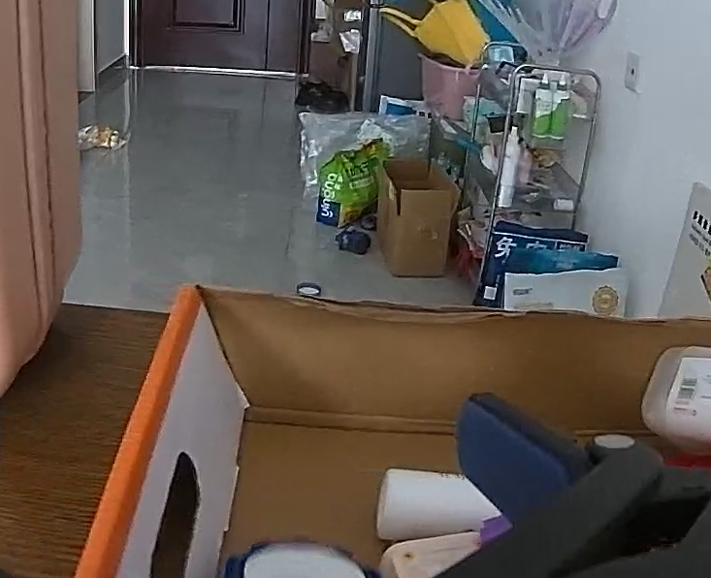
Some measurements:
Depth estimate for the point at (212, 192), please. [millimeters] 2649 millimeters.
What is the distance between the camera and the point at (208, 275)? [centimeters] 208.5 centimeters.
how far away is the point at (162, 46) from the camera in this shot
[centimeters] 428.2 centimeters.
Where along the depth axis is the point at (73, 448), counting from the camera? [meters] 0.299 meters.
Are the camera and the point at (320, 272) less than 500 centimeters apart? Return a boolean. True
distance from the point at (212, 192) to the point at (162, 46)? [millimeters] 2119 millimeters.
